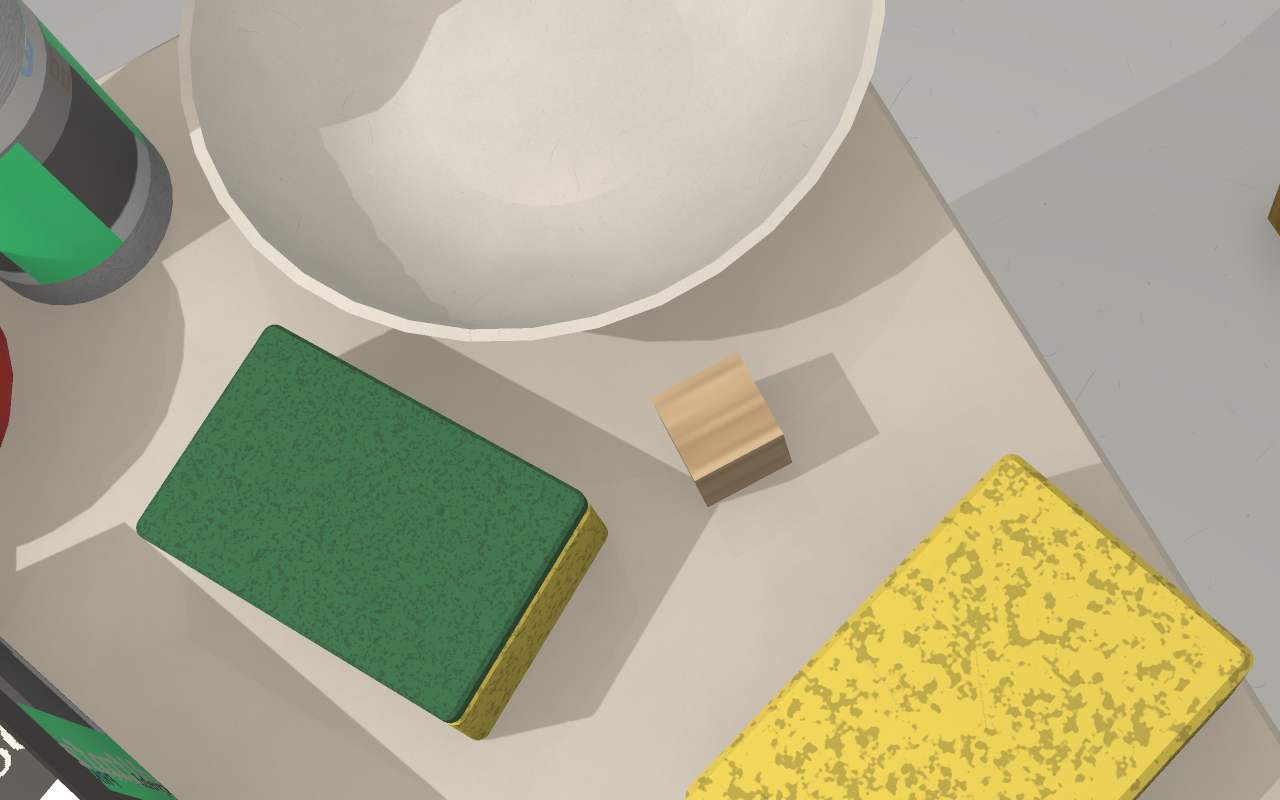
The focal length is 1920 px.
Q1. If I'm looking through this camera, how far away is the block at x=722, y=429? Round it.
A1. approximately 17 inches

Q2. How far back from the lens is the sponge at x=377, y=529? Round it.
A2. approximately 17 inches

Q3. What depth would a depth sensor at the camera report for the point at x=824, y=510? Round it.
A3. approximately 18 inches

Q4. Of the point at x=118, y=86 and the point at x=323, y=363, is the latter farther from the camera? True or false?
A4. false

